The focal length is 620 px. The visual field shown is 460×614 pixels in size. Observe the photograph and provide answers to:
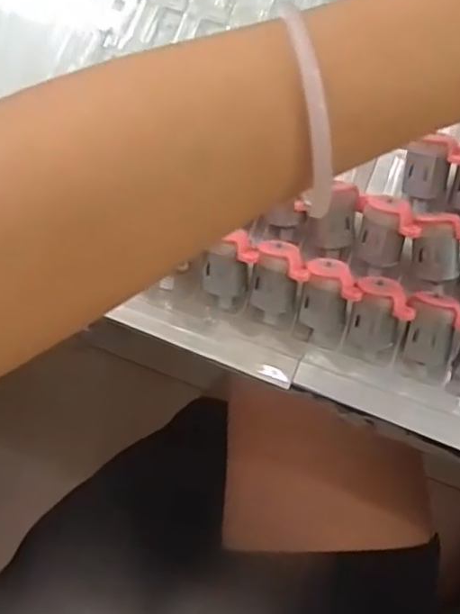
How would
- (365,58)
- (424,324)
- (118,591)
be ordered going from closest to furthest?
(365,58) → (424,324) → (118,591)

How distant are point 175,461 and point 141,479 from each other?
3.2cm

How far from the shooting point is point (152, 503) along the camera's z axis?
550mm

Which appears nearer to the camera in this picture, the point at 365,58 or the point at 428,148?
the point at 365,58

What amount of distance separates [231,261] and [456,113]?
110 mm

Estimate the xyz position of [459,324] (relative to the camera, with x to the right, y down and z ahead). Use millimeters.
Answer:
(93, 7, 248)

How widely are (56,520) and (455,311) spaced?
41.0 cm

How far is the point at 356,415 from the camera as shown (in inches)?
10.75

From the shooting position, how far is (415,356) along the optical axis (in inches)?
10.14

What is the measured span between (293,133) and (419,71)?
4.2 centimetres

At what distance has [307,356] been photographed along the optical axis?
272 mm

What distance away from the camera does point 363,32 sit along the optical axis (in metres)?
0.17

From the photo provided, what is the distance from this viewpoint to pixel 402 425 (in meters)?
0.27

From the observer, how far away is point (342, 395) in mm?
271

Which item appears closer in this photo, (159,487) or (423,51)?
(423,51)

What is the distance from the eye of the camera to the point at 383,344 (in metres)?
0.26

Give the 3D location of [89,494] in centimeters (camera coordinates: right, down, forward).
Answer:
(-11.8, 15.8, 54.0)

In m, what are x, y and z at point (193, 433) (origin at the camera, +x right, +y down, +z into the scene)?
(-0.032, 0.111, 0.556)

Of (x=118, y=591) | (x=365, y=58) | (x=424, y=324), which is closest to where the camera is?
(x=365, y=58)

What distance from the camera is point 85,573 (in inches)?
20.68

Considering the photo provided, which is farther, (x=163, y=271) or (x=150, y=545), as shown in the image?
(x=150, y=545)

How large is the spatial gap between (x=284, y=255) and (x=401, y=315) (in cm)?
5.3

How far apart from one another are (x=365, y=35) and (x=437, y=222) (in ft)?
0.33
